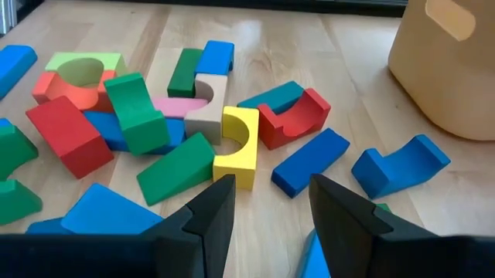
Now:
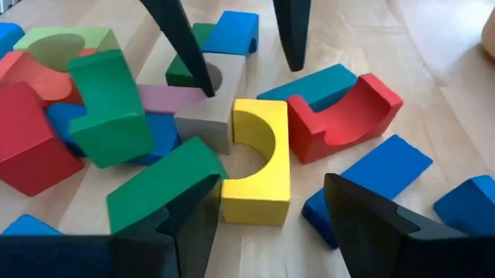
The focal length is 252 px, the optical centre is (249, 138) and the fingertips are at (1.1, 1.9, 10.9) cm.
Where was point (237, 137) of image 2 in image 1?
[225, 132]
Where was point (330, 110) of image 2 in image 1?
[286, 113]
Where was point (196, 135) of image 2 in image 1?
[199, 131]
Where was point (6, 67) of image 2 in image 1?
[46, 85]
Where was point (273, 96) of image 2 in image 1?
[248, 104]
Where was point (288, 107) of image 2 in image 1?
[259, 112]
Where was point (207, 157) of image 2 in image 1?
[207, 146]
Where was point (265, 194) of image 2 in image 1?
[241, 165]
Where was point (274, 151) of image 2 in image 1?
[247, 141]
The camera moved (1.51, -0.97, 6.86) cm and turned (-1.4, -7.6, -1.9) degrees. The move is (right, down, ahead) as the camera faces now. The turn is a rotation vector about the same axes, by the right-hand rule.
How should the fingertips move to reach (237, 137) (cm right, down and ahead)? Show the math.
Same point in image 1: (225, 132)
Lens distortion: small
Corrected for the turn = (225, 132) rotated by (1.4, 7.6, 1.9) degrees = (259, 126)
Shift in x = 259 − 237 = 22 px
Pixels from centre = 259 − 249 = 10 px
Depth = (focal length × move right − pixels from centre × move ahead) ÷ shift = (252 × 1.51 − 10 × 6.86) ÷ 22 = (380.52 − 68.6) ÷ 22 = 311.92 ÷ 22 = 14.2 cm
Right of the camera = (x − centre x) × depth ÷ focal length = (237 − 249) × 14.2 ÷ 252 = -0.7 cm
Down from the camera = (y − centre y) × depth ÷ focal length = (137 − 138) × 14.2 ÷ 252 = -0.1 cm
From the fingertips = (right, down, depth) − fingertips = (-0.7, -0.1, 14.2) − (1.1, 1.9, 10.9) = (-1.8, -2.0, 3.3) cm
Between the fingers? no
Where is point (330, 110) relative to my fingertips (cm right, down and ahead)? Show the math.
Same point in image 1: (286, 113)
Lens distortion: small
Corrected for the turn = (286, 113) rotated by (1.4, 7.6, 1.9) degrees = (322, 108)
Shift in x = 322 − 330 = -8 px, too small to triangulate
Depth ≈ 16.3 cm
Right of the camera = (x − centre x) × depth ÷ focal length = (330 − 249) × 16.3 ÷ 252 = 5.2 cm
Down from the camera = (y − centre y) × depth ÷ focal length = (110 − 138) × 16.3 ÷ 252 = -1.8 cm
From the fingertips = (right, down, depth) − fingertips = (5.2, -1.8, 16.3) − (1.1, 1.9, 10.9) = (4.1, -3.7, 5.4) cm
Between the fingers? no
